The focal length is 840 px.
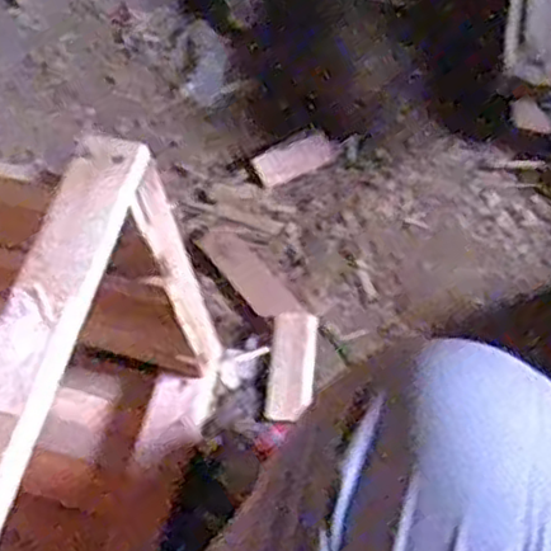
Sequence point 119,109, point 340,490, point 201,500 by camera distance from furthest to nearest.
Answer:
point 119,109 → point 201,500 → point 340,490

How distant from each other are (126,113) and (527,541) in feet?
2.048

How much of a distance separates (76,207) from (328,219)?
1.357ft

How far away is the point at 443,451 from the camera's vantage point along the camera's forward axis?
17.61 inches

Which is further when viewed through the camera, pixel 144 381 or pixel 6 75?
pixel 6 75

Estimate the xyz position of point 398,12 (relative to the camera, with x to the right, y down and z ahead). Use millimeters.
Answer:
(131, -282, 890)

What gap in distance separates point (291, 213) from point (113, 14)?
0.332 metres

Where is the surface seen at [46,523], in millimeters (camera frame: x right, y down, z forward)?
(-185, 199, 691)

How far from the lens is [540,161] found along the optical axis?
84.1 cm

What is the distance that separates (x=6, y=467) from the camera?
0.387 meters

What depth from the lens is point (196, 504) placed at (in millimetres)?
710

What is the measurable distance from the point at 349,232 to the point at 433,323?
119 millimetres

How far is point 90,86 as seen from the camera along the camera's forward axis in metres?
0.914

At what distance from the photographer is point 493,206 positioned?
831 mm

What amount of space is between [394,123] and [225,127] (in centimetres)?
17.8

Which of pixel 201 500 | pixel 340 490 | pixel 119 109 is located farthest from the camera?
pixel 119 109

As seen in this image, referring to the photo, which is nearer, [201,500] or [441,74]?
[201,500]

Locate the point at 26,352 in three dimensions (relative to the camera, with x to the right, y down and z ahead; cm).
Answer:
(-12.1, 3.7, 41.0)

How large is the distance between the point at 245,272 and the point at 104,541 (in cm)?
27.0

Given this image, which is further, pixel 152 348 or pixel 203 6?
pixel 203 6

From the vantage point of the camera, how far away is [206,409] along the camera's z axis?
0.735 metres

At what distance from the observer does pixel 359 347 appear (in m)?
0.774

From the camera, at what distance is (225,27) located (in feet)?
3.044
